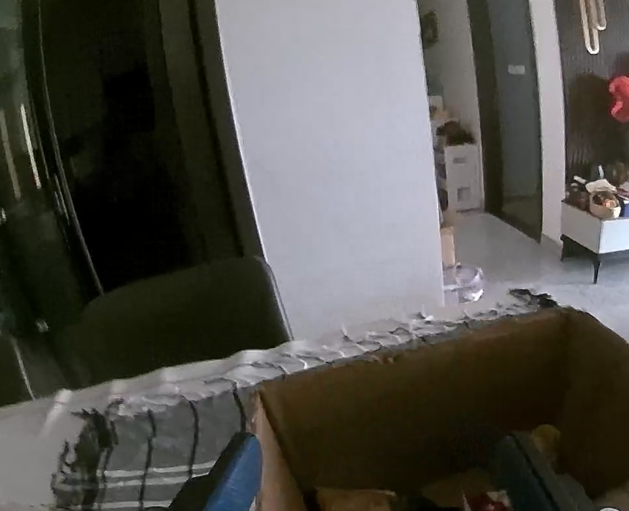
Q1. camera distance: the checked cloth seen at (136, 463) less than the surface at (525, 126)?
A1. Yes

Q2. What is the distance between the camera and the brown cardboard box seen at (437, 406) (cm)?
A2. The brown cardboard box seen at (437, 406) sits about 25.4 centimetres away.

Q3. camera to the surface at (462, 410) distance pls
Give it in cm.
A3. It's about 25.9 centimetres away.

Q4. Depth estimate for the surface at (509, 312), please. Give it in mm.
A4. Close to 506 millimetres.

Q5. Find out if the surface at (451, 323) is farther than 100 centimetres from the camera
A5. No

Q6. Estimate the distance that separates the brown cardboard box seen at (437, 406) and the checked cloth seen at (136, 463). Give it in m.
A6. They're about 0.350 metres apart.

